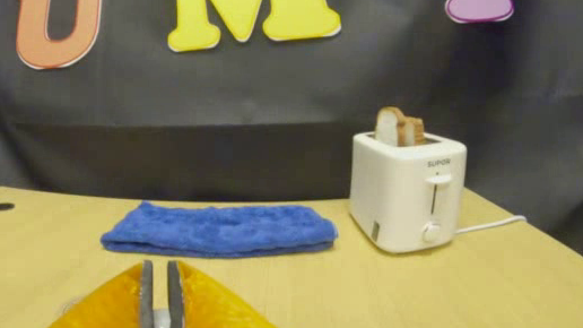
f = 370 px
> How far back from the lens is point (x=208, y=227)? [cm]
56.2 cm
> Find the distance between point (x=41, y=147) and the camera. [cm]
72.6 cm
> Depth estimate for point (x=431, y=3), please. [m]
0.583 m
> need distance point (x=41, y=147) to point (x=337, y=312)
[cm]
77.2 cm
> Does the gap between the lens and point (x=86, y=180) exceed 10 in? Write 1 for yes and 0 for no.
1
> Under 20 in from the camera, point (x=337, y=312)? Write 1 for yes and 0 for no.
1
